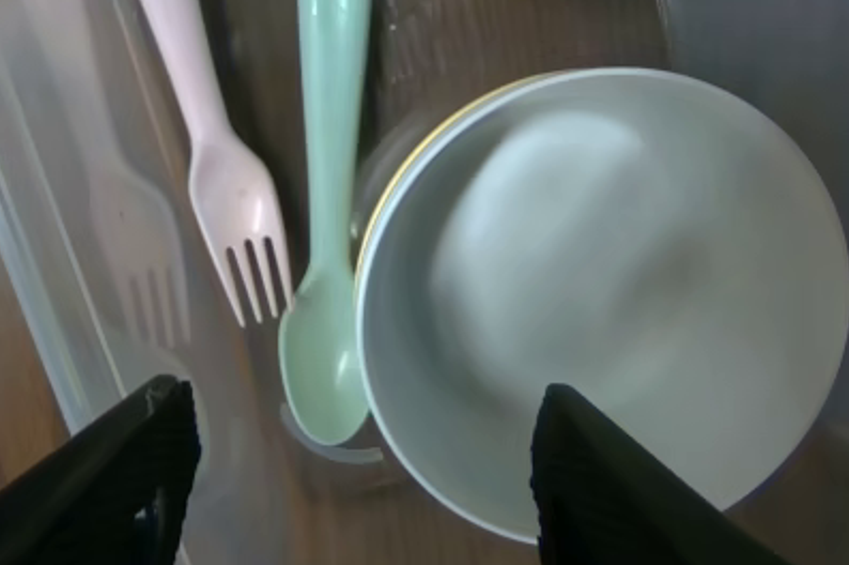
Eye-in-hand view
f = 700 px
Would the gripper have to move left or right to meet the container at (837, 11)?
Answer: right
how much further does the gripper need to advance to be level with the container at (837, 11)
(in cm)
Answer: 15.9
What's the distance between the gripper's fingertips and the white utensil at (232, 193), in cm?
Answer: 13.0
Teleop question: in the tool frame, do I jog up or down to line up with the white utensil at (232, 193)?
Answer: down
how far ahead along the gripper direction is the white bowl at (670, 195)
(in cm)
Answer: 9.4
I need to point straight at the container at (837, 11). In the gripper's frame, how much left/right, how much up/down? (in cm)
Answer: right 15.7; up 2.9
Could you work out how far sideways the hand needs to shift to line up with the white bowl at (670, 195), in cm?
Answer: right 8.2
